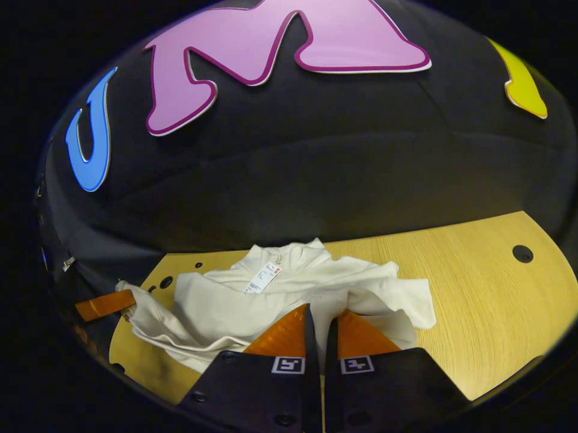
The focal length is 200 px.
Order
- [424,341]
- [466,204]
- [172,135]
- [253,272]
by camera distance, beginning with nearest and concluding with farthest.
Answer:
[424,341]
[172,135]
[466,204]
[253,272]

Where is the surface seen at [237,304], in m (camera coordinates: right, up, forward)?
(-0.095, -0.170, 0.294)

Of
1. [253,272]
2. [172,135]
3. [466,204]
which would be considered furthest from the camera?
[253,272]

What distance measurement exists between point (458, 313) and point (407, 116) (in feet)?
1.03

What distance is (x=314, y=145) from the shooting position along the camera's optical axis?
222 millimetres

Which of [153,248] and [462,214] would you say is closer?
[462,214]

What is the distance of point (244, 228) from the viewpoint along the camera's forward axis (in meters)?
0.38

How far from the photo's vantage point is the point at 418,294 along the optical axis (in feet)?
0.65

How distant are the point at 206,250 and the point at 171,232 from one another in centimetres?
11.5

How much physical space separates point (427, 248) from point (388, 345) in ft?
1.00

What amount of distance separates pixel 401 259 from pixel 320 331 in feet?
0.90

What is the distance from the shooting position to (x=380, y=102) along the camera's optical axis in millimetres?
165

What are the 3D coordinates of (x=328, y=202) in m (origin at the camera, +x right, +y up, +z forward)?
(0.062, 0.025, 0.297)

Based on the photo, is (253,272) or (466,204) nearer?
(466,204)

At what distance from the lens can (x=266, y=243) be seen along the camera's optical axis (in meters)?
0.42

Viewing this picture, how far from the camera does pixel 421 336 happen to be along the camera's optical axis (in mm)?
160

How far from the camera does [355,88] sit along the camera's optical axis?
158 millimetres

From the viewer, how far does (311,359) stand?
63 mm

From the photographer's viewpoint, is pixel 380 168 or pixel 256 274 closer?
pixel 380 168

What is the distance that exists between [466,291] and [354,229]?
0.799ft

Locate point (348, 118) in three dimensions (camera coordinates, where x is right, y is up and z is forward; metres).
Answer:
(0.064, 0.130, 0.188)

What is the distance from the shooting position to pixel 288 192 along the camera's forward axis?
0.948 feet

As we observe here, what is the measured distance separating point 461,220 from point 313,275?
333 mm
